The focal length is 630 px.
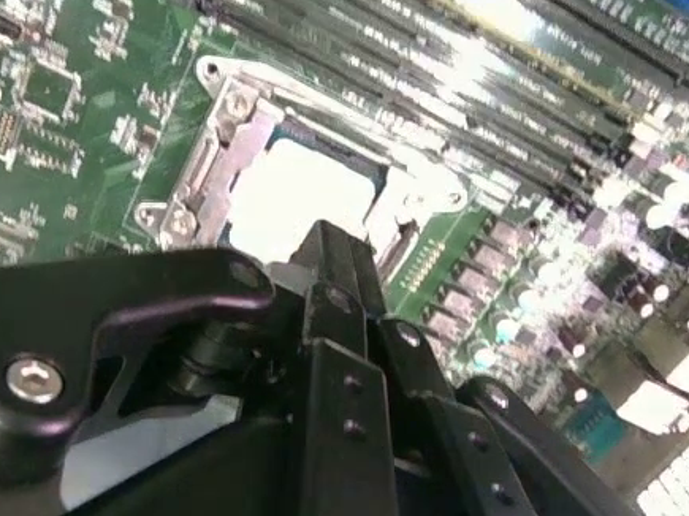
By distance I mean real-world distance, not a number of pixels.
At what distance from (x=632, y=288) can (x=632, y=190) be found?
0.036 m

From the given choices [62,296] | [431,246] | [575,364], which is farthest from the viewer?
[575,364]

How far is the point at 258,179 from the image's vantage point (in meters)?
0.214

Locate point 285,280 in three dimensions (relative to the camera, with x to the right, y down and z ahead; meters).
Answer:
(-0.012, 0.005, 0.130)

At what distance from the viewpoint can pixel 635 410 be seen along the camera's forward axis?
0.786ft

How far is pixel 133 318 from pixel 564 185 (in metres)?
0.180

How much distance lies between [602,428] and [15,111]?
0.850 feet

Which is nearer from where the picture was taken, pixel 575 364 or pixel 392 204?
pixel 392 204

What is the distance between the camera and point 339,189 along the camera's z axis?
0.217m

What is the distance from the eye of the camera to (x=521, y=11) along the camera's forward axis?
0.205 meters

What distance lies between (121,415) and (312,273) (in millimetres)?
56

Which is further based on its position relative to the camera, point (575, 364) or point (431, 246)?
point (575, 364)

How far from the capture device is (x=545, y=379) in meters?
0.268

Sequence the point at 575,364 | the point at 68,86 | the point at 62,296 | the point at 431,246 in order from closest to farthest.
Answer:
the point at 62,296
the point at 68,86
the point at 431,246
the point at 575,364

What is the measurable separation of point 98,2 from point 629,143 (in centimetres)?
17.9

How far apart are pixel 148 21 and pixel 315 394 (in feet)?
0.518

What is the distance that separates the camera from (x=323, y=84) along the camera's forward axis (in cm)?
20.9

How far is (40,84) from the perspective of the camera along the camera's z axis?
202mm

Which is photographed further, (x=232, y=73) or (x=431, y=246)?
(x=431, y=246)

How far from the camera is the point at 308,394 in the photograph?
0.086 metres

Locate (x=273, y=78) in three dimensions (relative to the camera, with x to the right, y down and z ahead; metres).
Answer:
(-0.023, -0.058, 0.206)

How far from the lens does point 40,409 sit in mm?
63

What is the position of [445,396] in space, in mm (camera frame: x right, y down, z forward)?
(17, 24, 109)
